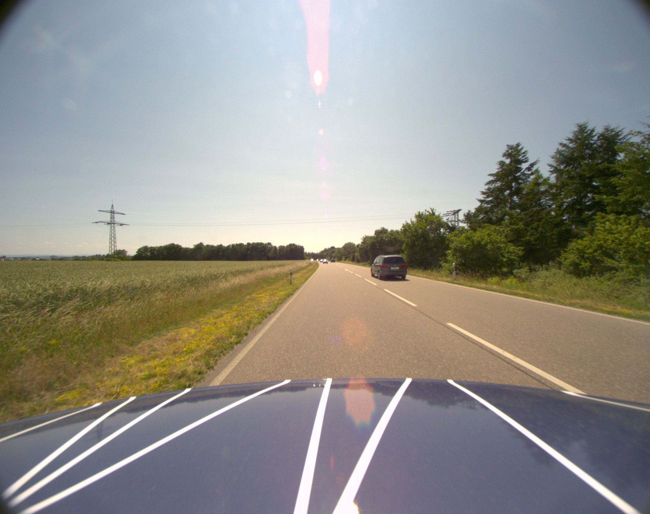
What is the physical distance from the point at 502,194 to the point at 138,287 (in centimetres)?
3336

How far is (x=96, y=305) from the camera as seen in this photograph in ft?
22.7

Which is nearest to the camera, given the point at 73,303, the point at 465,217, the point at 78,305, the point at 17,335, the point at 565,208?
the point at 17,335

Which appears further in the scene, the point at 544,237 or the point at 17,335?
the point at 544,237

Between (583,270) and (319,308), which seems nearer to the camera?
(319,308)

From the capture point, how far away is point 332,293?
11397 mm

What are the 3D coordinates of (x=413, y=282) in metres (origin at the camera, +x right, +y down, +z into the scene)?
(5.35, 1.51, 13.93)

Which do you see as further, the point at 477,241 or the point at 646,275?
the point at 477,241

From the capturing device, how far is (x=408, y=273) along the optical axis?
13.3m

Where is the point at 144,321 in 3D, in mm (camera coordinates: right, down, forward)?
(-4727, 1711, 6260)

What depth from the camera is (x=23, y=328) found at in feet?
16.2

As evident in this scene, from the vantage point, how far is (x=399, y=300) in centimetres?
903

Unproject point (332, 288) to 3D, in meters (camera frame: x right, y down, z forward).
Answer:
(0.45, 1.78, 13.26)

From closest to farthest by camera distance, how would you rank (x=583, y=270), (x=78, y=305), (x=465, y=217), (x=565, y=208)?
1. (x=78, y=305)
2. (x=583, y=270)
3. (x=565, y=208)
4. (x=465, y=217)

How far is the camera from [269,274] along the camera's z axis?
20.8 m

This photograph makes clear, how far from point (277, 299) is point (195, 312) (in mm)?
3179

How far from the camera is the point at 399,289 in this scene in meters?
11.8

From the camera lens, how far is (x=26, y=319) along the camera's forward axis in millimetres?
5289

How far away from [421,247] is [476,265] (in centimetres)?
969

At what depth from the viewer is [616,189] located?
53.9 feet

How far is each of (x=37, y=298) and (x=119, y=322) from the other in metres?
2.27

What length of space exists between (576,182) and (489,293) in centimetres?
1577

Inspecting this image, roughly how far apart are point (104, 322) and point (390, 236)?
42.6m
